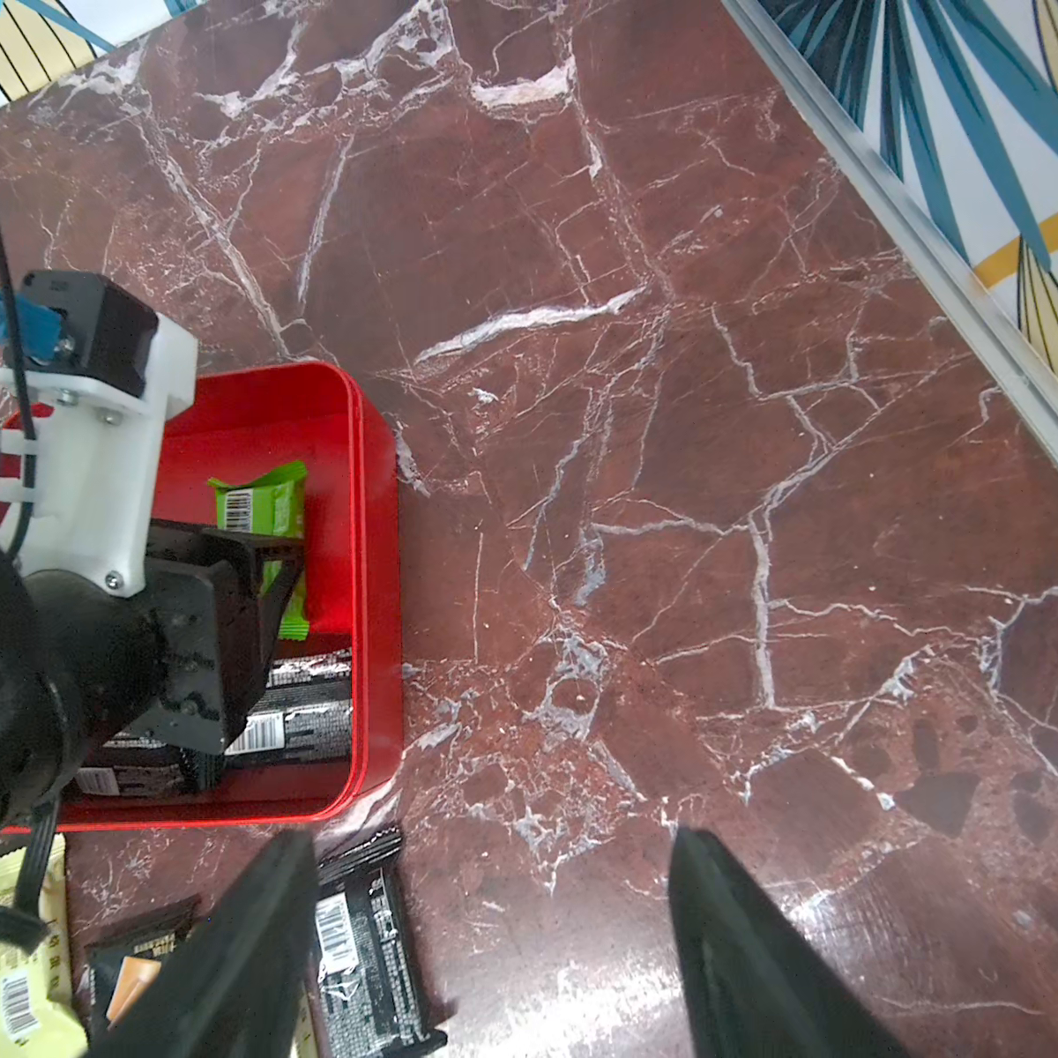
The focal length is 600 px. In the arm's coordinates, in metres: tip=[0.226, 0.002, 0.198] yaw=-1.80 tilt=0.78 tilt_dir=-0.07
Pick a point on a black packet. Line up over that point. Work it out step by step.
Black packet: pixel (371, 997)
Where the gripper would land: (554, 771)
Offset right in the image ~ -0.078 m
Offset up in the image ~ -0.084 m
Image right, in the arm's axes = (cos(yaw), sin(yaw)) = (cos(-1.80), sin(-1.80)) = (-0.227, -0.974)
Image up, in the arm's axes = (-sin(yaw), cos(yaw)) = (0.974, -0.227)
Move = offset right * image right + offset up * image up = -0.078 * (-0.227, -0.974) + (-0.084) * (0.974, -0.227) = (-0.064, 0.095) m
Target = tip + move = (0.226, 0.002) + (-0.064, 0.095) = (0.162, 0.097) m
Distance to move = sqrt((-0.064)**2 + 0.095**2) = 0.115 m
Already lined up (within 0.02 m)? 0.115 >= 0.02, so no
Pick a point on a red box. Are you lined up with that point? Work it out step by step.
Red box: pixel (265, 416)
Where the gripper would land: (554, 771)
Offset right in the image ~ -0.150 m
Offset up in the image ~ 0.166 m
Image right, in the arm's axes = (cos(yaw), sin(yaw)) = (cos(-1.80), sin(-1.80)) = (-0.227, -0.974)
Image up, in the arm's axes = (-sin(yaw), cos(yaw)) = (0.974, -0.227)
Move = offset right * image right + offset up * image up = -0.150 * (-0.227, -0.974) + 0.166 * (0.974, -0.227) = (0.196, 0.108) m
Target = tip + move = (0.226, 0.002) + (0.196, 0.108) = (0.422, 0.110) m
Distance to move = sqrt(0.196**2 + 0.108**2) = 0.224 m
Lined up (within 0.02 m)? 0.224 >= 0.02, so no
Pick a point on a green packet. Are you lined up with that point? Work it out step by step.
Green packet: pixel (265, 504)
Where the gripper would land: (554, 771)
Offset right in the image ~ -0.139 m
Offset up in the image ~ 0.115 m
Image right, in the arm's axes = (cos(yaw), sin(yaw)) = (cos(-1.80), sin(-1.80)) = (-0.227, -0.974)
Image up, in the arm's axes = (-sin(yaw), cos(yaw)) = (0.974, -0.227)
Move = offset right * image right + offset up * image up = -0.139 * (-0.227, -0.974) + 0.115 * (0.974, -0.227) = (0.144, 0.109) m
Target = tip + move = (0.226, 0.002) + (0.144, 0.109) = (0.370, 0.111) m
Distance to move = sqrt(0.144**2 + 0.109**2) = 0.181 m
Lined up (within 0.02 m)? 0.181 >= 0.02, so no
